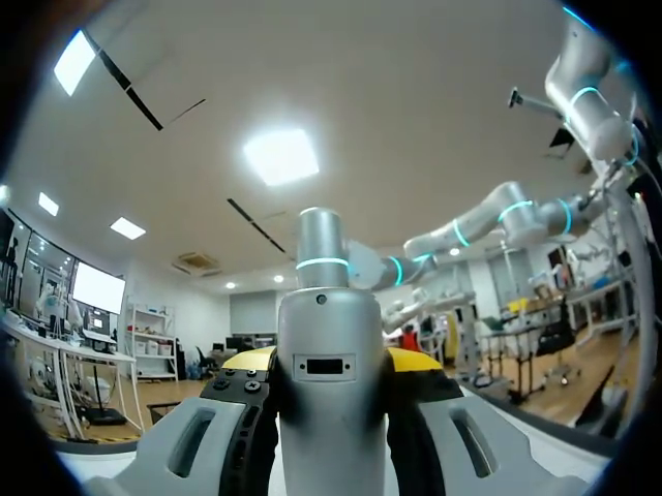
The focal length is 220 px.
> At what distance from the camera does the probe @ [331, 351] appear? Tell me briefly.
Measured from the camera, the probe @ [331, 351] is 0.08 m away.
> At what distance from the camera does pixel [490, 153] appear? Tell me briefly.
Measured from the camera, pixel [490, 153] is 1.94 m away.
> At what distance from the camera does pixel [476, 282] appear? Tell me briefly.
Measured from the camera, pixel [476, 282] is 4.41 m away.
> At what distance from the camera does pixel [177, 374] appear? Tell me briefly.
Measured from the camera, pixel [177, 374] is 3.25 m away.
